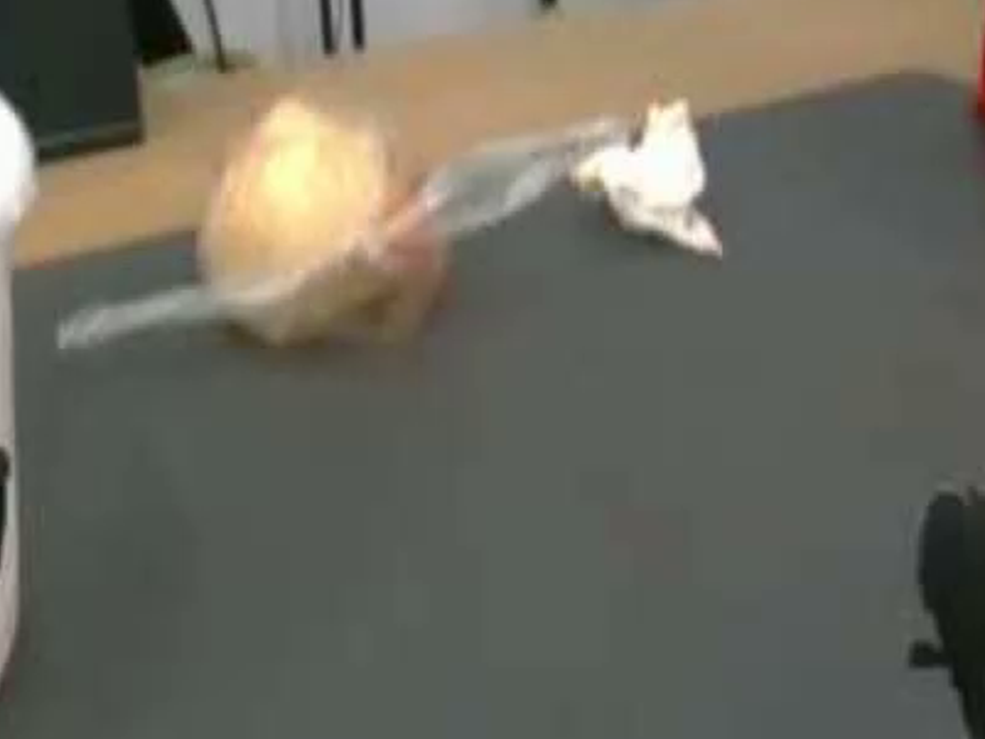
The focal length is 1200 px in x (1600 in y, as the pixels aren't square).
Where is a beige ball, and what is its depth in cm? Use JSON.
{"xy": [308, 197], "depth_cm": 41.8}
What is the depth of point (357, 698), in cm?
28.2
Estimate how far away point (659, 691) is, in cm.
27.4
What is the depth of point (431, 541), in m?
0.329
